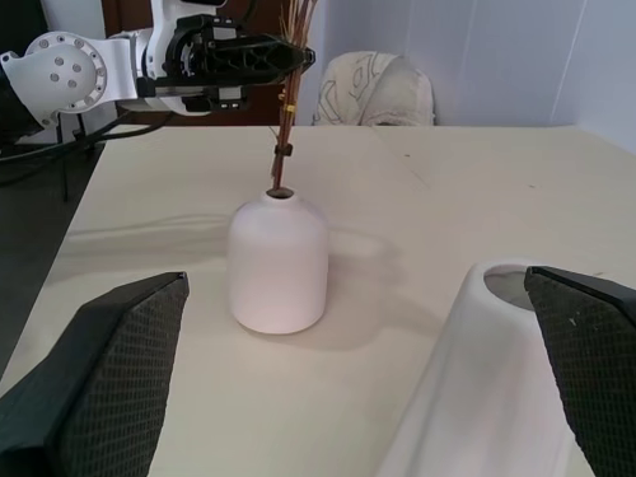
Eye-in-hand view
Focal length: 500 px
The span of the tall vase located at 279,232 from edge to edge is 0.071 m.
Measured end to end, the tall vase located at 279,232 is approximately 0.102 m.
